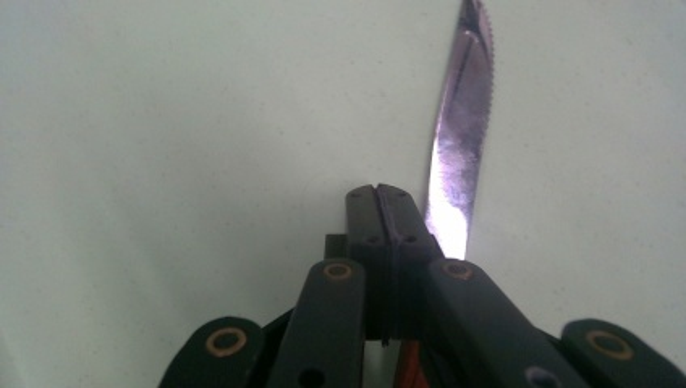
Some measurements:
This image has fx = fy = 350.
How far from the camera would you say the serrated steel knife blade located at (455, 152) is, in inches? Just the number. 4.5
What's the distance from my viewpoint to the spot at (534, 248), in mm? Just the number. 108
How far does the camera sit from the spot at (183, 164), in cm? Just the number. 12.0
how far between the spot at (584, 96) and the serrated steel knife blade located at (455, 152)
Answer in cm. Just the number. 4.6
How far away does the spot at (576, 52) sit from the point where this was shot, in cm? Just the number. 11.5
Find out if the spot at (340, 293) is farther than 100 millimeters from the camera no
